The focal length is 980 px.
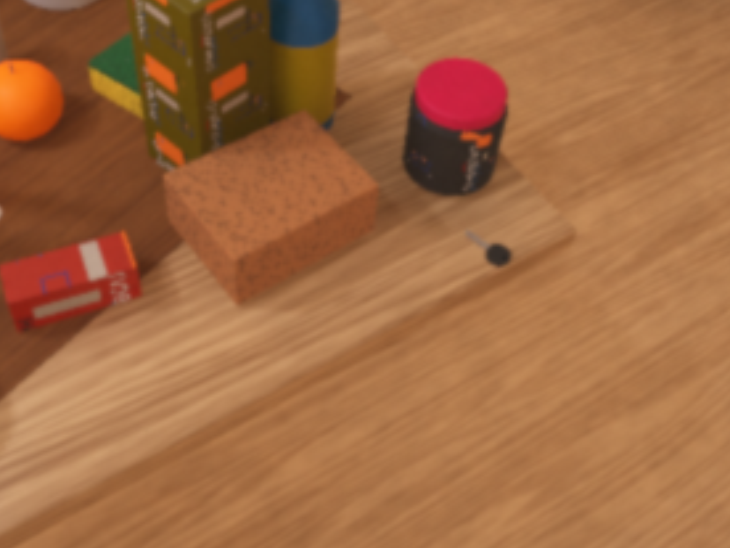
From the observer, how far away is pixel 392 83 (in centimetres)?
93.5

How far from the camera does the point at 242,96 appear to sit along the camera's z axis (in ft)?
2.54

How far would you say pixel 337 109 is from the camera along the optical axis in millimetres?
908

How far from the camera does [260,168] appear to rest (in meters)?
0.78

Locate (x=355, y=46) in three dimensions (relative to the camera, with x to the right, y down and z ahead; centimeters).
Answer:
(-0.9, -22.9, 96.4)

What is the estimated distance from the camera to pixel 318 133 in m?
0.81

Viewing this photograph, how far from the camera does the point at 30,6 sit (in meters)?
0.96

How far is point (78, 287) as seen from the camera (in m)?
0.73

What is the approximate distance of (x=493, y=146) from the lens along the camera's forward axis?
812 millimetres

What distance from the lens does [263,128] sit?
824 mm
